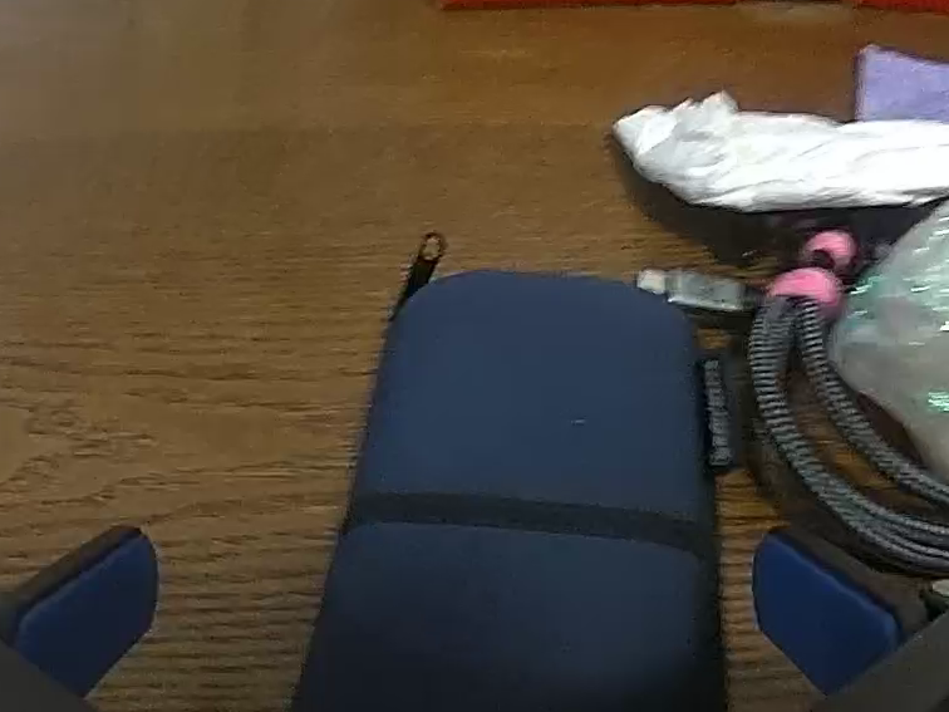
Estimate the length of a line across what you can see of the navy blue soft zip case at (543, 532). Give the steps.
True span ≈ 6.7 cm
Opposite edges: (344, 529), (716, 535)
Apparent span = √((716 − 344)² + (535 − 529)²) = 372 px
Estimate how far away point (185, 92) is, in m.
0.32
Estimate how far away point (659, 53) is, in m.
0.34
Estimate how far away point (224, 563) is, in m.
0.18
